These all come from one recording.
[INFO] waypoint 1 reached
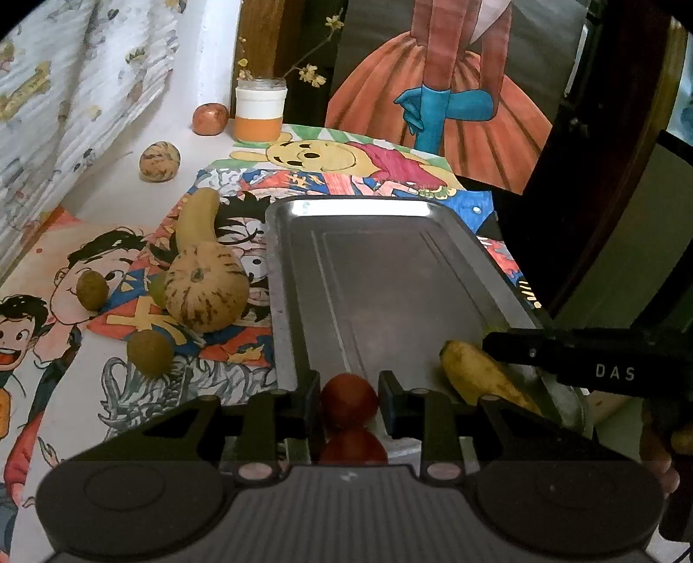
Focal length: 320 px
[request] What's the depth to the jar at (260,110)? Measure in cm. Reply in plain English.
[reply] 42 centimetres or so.
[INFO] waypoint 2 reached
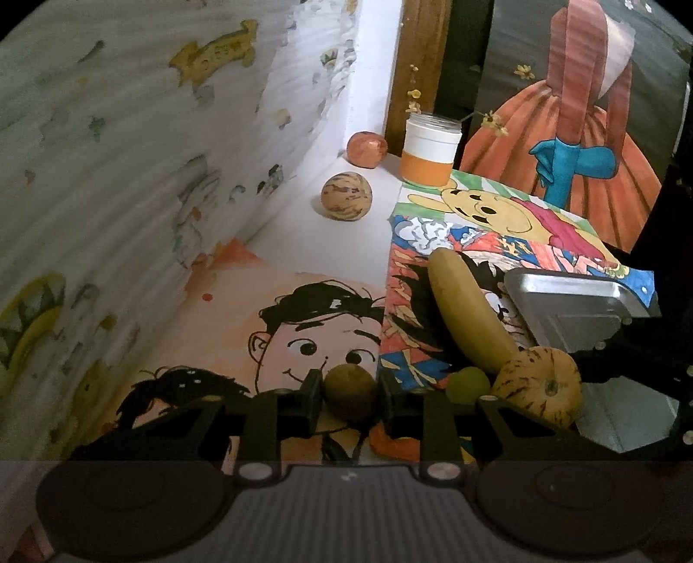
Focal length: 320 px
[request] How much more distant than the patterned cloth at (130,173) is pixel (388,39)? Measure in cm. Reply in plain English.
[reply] Looks like 31 centimetres.
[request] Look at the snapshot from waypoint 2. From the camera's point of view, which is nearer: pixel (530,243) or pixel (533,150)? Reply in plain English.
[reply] Pixel (530,243) is closest.
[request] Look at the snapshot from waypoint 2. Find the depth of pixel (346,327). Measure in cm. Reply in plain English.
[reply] I'd estimate 21 centimetres.
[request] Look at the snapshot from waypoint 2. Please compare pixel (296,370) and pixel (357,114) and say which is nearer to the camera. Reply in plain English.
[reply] Pixel (296,370) is the nearer one.
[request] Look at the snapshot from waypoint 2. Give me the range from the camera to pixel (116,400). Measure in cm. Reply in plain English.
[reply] The depth is 13 centimetres.
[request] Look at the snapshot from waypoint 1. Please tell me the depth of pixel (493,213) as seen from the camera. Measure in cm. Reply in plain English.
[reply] Approximately 37 centimetres.
